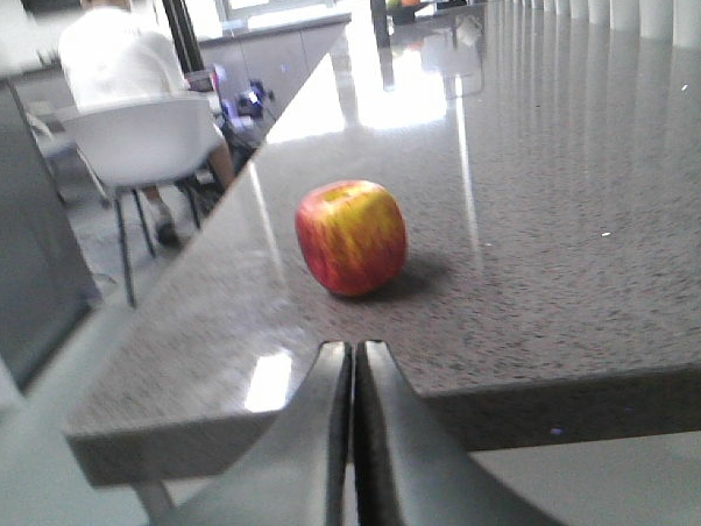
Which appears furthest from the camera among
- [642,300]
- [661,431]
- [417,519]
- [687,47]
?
[687,47]

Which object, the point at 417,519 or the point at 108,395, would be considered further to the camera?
the point at 108,395

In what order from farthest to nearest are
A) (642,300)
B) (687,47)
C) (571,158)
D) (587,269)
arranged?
(687,47)
(571,158)
(587,269)
(642,300)

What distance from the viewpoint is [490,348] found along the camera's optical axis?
29.8 cm

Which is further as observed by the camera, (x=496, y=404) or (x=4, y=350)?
(x=4, y=350)

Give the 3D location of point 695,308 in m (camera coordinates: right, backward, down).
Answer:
(0.176, -0.295, 0.023)

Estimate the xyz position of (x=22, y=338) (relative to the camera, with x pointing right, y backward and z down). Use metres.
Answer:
(-1.122, -2.005, 0.256)

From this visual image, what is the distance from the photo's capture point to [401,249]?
365mm

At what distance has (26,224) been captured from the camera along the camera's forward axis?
2.092 metres

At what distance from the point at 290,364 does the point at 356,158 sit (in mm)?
391

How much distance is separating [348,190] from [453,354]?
12.6cm

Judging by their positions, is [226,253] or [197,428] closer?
[197,428]

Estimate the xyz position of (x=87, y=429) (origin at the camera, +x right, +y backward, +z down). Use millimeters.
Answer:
(-136, -306, 87)

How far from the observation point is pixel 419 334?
1.052 feet

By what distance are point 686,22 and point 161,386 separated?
951 mm

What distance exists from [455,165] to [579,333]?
30.8 centimetres

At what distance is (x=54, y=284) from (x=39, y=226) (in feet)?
0.749

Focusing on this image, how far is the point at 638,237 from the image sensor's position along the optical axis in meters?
0.373

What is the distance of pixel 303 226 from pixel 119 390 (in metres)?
0.142

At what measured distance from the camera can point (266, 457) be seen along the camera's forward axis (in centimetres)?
7.9

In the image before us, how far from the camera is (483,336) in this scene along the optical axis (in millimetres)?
308

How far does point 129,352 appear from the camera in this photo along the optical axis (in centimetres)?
36.8

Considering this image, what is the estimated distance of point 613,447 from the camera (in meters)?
0.278
